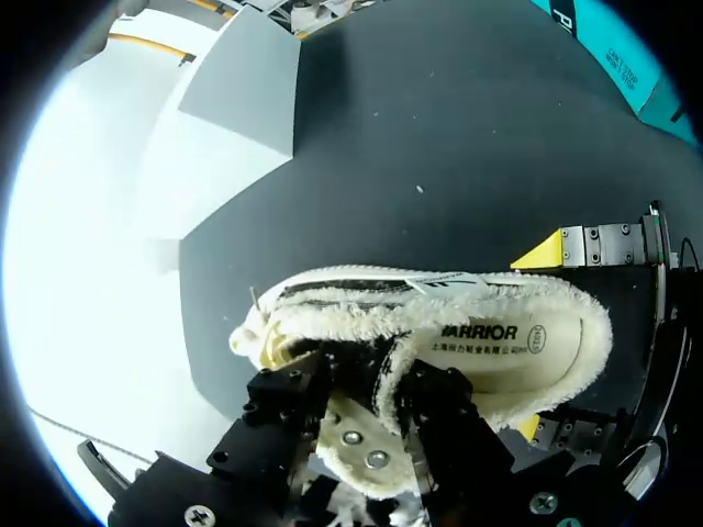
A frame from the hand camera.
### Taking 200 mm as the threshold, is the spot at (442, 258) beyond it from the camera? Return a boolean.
False

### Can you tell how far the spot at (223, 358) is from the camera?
Around 301 mm

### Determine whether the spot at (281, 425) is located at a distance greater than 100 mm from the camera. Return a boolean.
False

